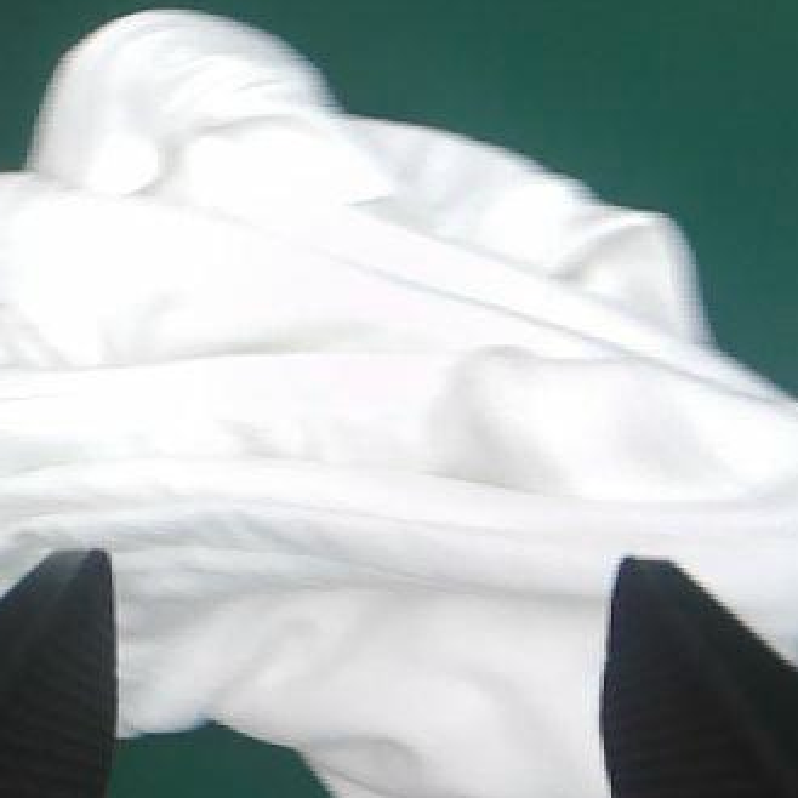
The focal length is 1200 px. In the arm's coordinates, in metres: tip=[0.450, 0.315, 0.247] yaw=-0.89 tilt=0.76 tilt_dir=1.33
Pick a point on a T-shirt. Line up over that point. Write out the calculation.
T-shirt: pixel (374, 408)
Going straight down, the gripper lands at: (705, 626)
Offset right in the image ≈ -0.068 m
Offset up in the image ≈ 0.046 m
Image right, in the arm's axes = (cos(yaw), sin(yaw)) = (cos(-0.89), sin(-0.89)) = (0.629, -0.777)
Image up, in the arm's axes = (-sin(yaw), cos(yaw)) = (0.777, 0.629)
Move = offset right × image right + offset up × image up = -0.068 × (0.629, -0.777) + 0.046 × (0.777, 0.629) = (-0.007, 0.082) m
Goal = tip + move = (0.450, 0.315) + (-0.007, 0.082) = (0.443, 0.397) m
Length of the move = √((-0.007)² + 0.082²) = 0.082 m
Lined up to begin with (within 0.02 m)? 0.082 ≥ 0.02, so no
